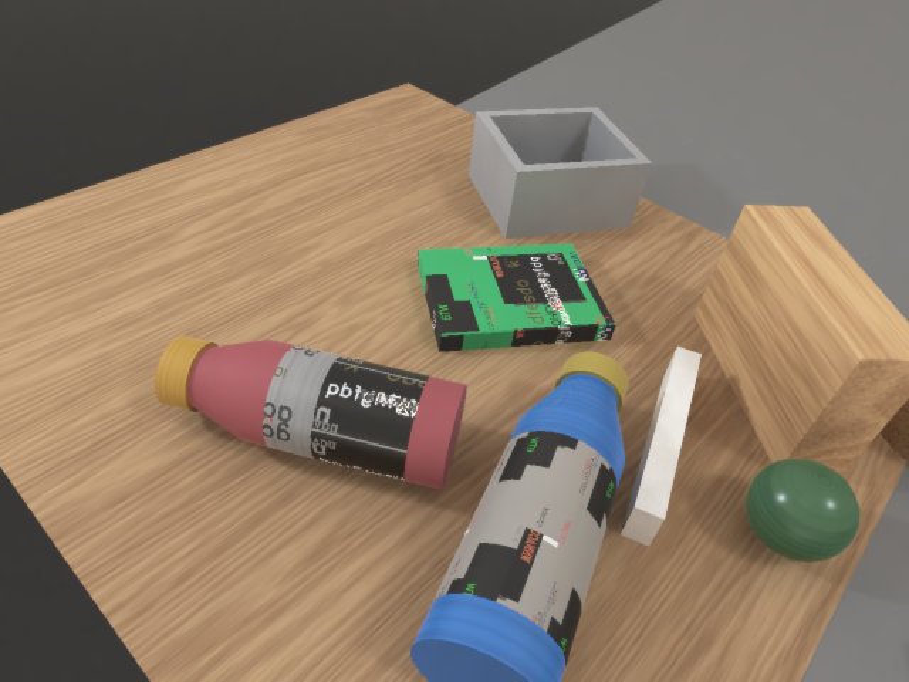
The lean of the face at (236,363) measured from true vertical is 66 degrees.
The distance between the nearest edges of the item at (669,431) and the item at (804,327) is 2.2 cm.
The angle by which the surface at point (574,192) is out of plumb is 0 degrees.
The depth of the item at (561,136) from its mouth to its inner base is 4.0 cm.
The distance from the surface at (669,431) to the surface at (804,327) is 7.1 cm.
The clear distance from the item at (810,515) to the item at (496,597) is 5.1 cm.
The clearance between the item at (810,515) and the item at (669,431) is 2.9 cm.
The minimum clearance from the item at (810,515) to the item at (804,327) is 1.3 cm.
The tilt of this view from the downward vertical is 47 degrees.
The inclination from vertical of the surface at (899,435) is 6 degrees.
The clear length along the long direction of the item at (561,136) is 7.5 cm.
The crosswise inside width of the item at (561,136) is 6.5 cm.
